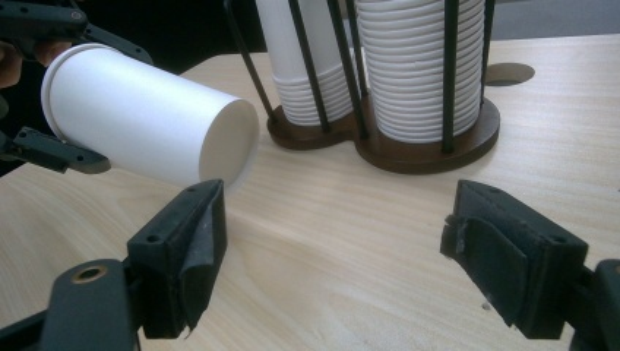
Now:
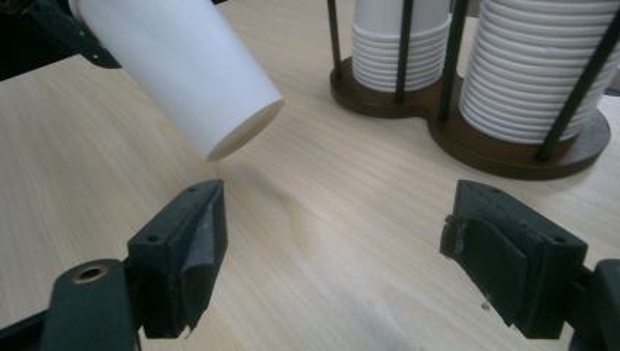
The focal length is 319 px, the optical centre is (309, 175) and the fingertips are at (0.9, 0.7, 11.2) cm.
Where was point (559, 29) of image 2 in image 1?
[415, 48]
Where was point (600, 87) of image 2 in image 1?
[467, 85]
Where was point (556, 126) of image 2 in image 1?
[445, 123]
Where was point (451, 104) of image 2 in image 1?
[366, 123]
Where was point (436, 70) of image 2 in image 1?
[352, 98]
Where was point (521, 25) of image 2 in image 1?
[389, 50]
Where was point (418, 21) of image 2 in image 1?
[320, 62]
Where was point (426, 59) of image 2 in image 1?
[337, 92]
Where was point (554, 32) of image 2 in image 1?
[414, 50]
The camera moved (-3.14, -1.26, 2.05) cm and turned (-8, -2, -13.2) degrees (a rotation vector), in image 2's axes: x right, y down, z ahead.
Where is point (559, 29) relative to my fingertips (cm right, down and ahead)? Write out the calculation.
Same point in image 1: (415, 48)
Lens distortion: small
Without the rotation = (415, 48) rotated by (8, 2, 13.2) degrees = (468, 23)
Disparity in x = 468 - 559 = -91 px
Pixels from centre = 468 - 309 = 159 px
Depth = (focal length × move right - pixels from centre × move ahead) / disparity = (319 × (-3.14) - 159 × 2.05) / (-91) = (-1001.66 - 325.95) / (-91) = -1327.61 / (-91) = 14.6 cm
Right of the camera ≈ 11.6 cm
Down from the camera ≈ -6.7 cm
Offset = (right, down, depth) - fingertips = (11.6, -6.7, 14.6) - (0.9, 0.7, 11.2) = (10.7, -7.4, 3.4) cm
Between the fingers? no
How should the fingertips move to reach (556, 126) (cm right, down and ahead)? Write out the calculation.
Same point in image 1: (445, 123)
Lens distortion: small
Without the rotation = (445, 123) rotated by (8, 2, 13.2) degrees = (476, 111)
Disparity in x = 476 - 556 = -80 px
Pixels from centre = 476 - 309 = 167 px
Depth = (focal length × move right - pixels from centre × move ahead) / disparity = (319 × (-3.14) - 167 × 2.05) / (-80) = (-1001.66 - 342.35) / (-80) = -1344.01 / (-80) = 16.8 cm
Right of the camera ≈ 13.2 cm
Down from the camera ≈ -2.6 cm
Offset = (right, down, depth) - fingertips = (13.2, -2.6, 16.8) - (0.9, 0.7, 11.2) = (12.3, -3.3, 5.6) cm
Between the fingers? no
